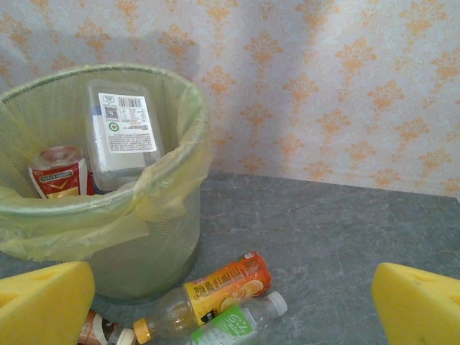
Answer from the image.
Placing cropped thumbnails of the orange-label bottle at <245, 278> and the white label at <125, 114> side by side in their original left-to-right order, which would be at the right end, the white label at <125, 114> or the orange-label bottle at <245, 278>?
the orange-label bottle
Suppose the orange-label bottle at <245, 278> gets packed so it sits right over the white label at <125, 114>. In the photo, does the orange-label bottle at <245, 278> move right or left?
left
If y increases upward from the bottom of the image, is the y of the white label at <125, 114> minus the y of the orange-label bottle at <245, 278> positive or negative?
positive
